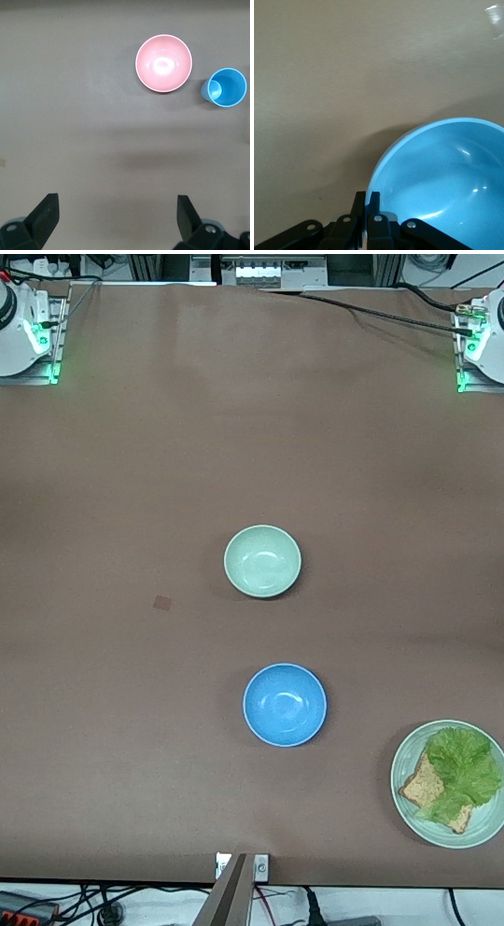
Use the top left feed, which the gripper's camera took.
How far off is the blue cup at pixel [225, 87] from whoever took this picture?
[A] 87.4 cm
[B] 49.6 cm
[B]
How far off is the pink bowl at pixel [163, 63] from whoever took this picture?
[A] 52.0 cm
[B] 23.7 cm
[A]
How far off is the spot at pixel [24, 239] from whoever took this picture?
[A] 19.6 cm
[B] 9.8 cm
[B]
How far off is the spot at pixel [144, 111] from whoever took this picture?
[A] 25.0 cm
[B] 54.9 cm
[B]
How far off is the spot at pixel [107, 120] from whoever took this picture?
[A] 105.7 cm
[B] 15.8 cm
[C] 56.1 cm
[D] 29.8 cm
[C]
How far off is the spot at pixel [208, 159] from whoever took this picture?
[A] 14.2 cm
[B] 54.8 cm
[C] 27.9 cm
[B]
